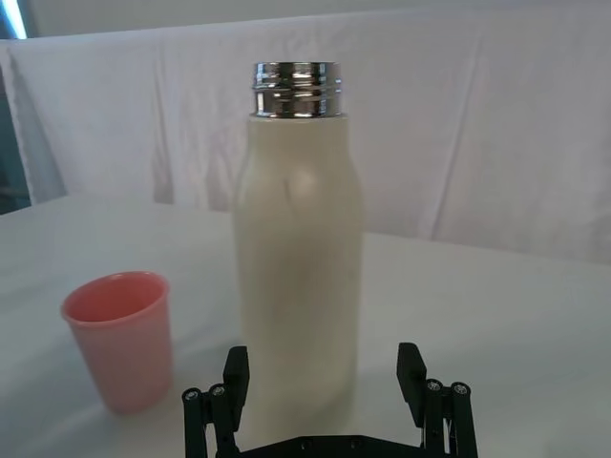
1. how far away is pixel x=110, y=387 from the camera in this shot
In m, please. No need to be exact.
About 0.25 meters.
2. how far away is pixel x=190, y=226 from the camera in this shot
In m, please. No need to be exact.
About 0.61 meters.
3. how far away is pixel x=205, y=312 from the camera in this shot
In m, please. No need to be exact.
About 0.38 meters.
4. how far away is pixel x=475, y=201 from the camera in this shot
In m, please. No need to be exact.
About 0.54 meters.
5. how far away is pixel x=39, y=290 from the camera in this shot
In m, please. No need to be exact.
About 0.43 meters.
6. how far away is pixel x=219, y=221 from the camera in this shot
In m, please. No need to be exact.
About 0.63 meters.
